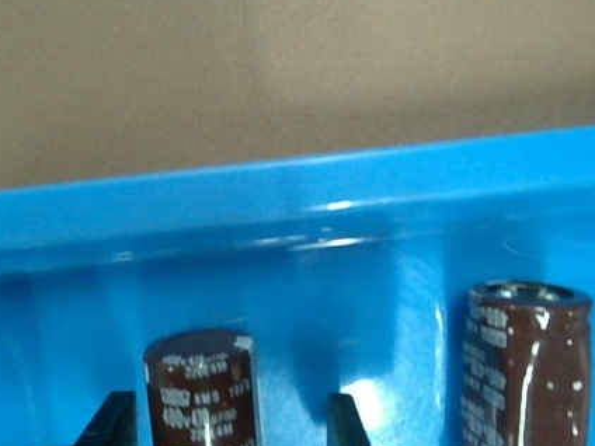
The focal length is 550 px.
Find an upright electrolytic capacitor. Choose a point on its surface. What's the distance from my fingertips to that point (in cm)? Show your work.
Where the fingertips would meet: at (229, 440), depth ≈ 16.4 cm
Upright electrolytic capacitor: at (199, 434), depth ≈ 12.5 cm
Ahead = object depth - fingertip depth = 12.5 - 16.4 = -3.9 cm
Right of the fingertips ≈ -0.4 cm
Down from the fingertips ≈ -1.6 cm
Total distance = sqrt(ahead^2 + right^2 + down^2) = sqrt((-3.9)^2 + (-0.4)^2 + (-1.6)^2) = 4.2 cm
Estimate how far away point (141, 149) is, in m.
0.154
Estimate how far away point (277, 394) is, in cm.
16.2
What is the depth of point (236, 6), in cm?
15.0
